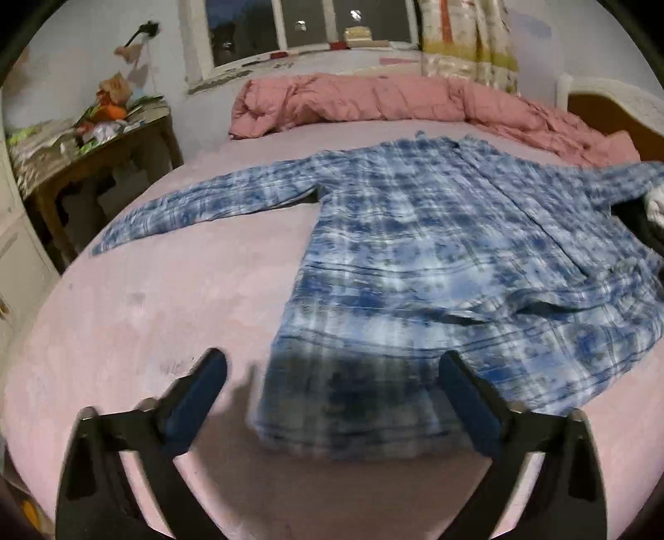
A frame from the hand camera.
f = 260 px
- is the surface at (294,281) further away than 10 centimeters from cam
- Yes.
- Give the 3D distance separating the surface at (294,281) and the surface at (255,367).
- Approximately 8.4 centimeters.
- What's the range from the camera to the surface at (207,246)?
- Approximately 27.5 centimeters.
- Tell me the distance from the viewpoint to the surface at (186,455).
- Approximately 10.7 centimeters.
